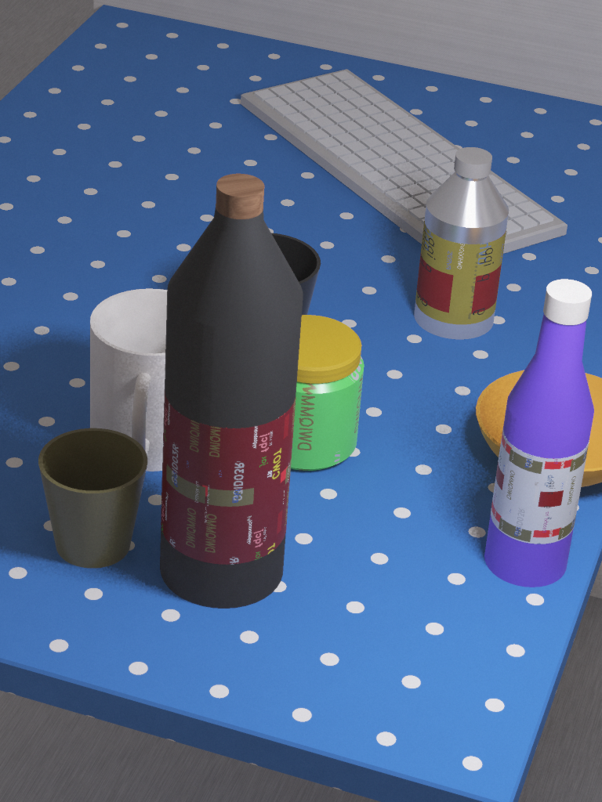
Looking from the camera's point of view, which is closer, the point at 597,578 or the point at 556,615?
the point at 556,615

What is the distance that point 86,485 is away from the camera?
4.757 feet

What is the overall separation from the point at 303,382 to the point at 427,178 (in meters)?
0.466

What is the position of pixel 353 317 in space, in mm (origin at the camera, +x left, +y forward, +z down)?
(-45, 1716, -71)

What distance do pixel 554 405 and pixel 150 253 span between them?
1.779ft

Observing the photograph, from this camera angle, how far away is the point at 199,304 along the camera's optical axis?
1268 millimetres

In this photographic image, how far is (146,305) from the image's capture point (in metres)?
1.540

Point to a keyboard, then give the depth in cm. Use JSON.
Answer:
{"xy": [382, 152], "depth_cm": 192.7}

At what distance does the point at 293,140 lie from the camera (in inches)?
77.09

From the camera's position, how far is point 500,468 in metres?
1.405

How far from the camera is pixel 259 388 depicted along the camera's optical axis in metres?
1.296

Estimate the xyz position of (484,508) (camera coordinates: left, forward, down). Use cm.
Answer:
(-13.7, 150.9, 8.1)

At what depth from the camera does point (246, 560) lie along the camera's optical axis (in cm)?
137.7

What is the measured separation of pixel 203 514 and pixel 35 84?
0.818m

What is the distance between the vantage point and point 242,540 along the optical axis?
4.481 feet

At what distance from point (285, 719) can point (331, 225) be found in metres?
0.646

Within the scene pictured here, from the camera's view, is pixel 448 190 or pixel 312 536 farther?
pixel 448 190

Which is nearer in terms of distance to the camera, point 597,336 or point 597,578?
point 597,336
